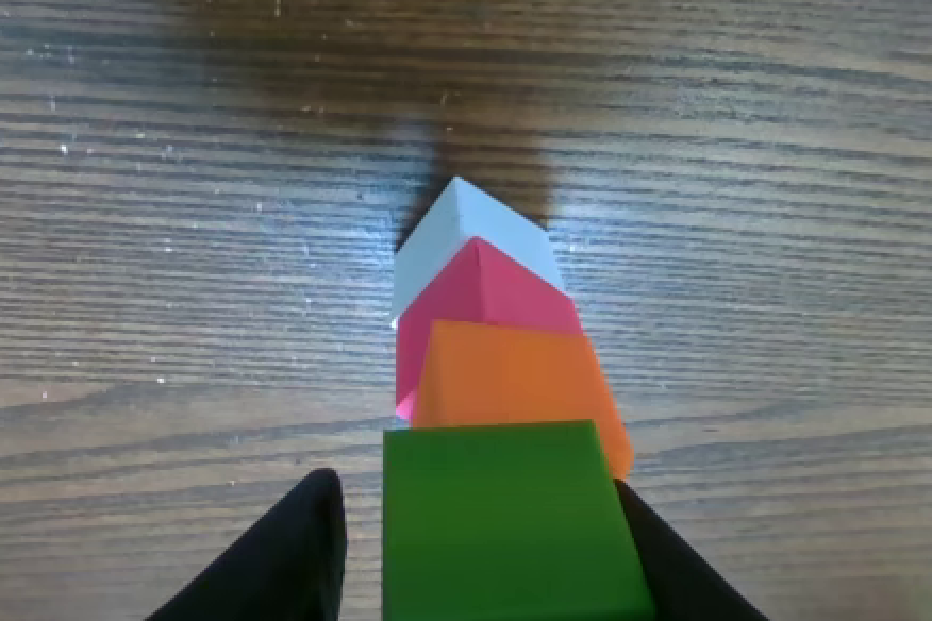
Question: Which direction in the image, down or up, should the orange cube @ (509, 375) be moved toward the green cube @ (518, 598)?
(a) up
(b) down
Answer: b

Question: Assess: does a 28 mm forward motion of the gripper take the fingertips past the orange cube @ (509, 375)?
(a) Yes
(b) No
Answer: a

